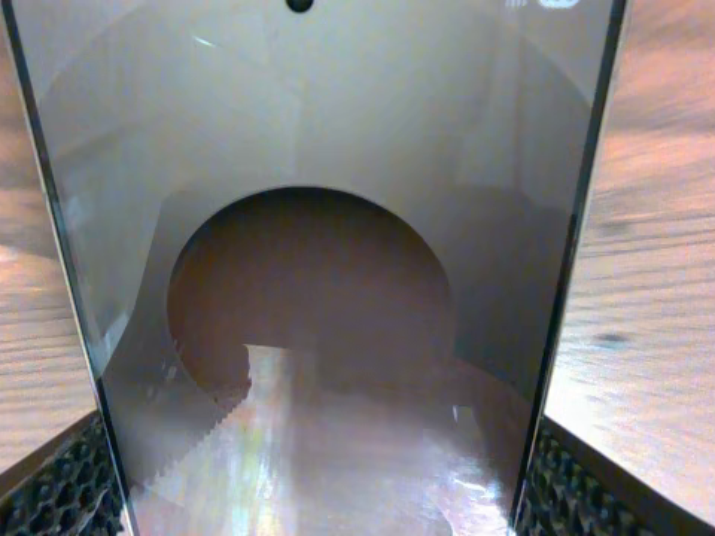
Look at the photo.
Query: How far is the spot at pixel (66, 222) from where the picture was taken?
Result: Roughly 74 millimeters.
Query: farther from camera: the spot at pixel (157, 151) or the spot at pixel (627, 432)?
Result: The spot at pixel (627, 432).
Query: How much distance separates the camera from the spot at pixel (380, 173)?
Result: Roughly 72 millimeters.
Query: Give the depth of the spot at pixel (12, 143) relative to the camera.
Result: Roughly 88 millimeters.
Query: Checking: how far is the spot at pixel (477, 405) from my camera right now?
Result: Roughly 87 millimeters.
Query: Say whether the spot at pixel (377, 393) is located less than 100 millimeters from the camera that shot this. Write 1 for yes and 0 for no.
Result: 1
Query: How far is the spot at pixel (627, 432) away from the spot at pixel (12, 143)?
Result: Roughly 149 millimeters.
